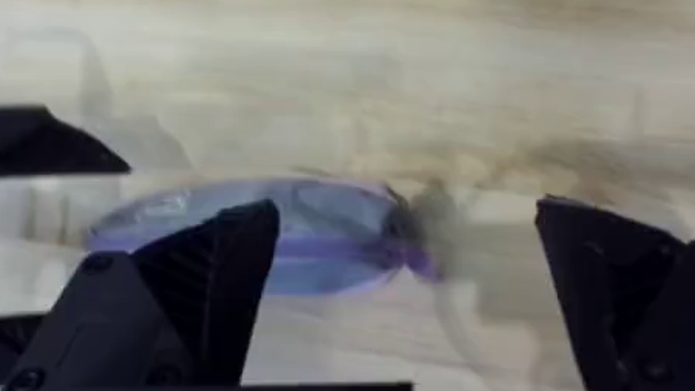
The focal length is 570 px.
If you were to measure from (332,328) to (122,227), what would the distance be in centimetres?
16.9

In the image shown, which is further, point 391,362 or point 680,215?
point 391,362

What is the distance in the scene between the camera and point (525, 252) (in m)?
0.410

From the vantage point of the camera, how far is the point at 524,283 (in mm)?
409

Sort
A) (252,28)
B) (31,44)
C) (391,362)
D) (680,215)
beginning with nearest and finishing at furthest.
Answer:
(680,215) → (391,362) → (252,28) → (31,44)

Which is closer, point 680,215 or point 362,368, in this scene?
point 680,215

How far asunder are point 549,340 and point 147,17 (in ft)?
1.385

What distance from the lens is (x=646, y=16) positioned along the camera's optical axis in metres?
0.391

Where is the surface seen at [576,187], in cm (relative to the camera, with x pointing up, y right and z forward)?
(0.6, 16.8, 40.1)

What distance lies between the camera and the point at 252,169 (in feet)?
1.540

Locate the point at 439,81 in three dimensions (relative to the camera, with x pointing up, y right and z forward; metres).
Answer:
(0.089, 0.071, 0.431)

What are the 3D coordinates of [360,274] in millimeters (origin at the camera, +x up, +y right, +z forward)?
(-55, 10, 401)

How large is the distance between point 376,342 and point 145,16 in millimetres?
337

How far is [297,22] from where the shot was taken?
1.522ft

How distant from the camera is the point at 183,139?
487 millimetres

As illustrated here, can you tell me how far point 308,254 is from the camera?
37.1 centimetres

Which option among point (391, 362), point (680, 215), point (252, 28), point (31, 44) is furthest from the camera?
point (31, 44)

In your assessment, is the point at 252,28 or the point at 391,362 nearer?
the point at 391,362

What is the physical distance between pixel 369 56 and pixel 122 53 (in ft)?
0.720

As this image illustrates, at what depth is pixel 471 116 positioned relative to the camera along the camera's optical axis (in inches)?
16.65

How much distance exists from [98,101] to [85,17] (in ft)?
0.252

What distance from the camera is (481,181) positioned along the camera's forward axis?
0.420m

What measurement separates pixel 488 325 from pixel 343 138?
182 millimetres
